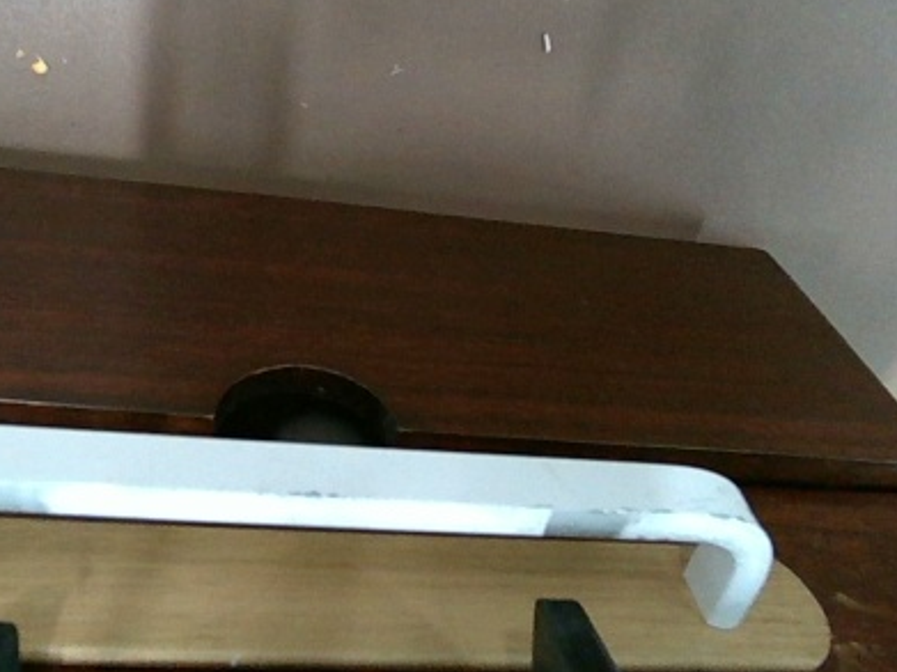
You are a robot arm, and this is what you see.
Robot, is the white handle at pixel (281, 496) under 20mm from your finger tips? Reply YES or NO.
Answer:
NO.
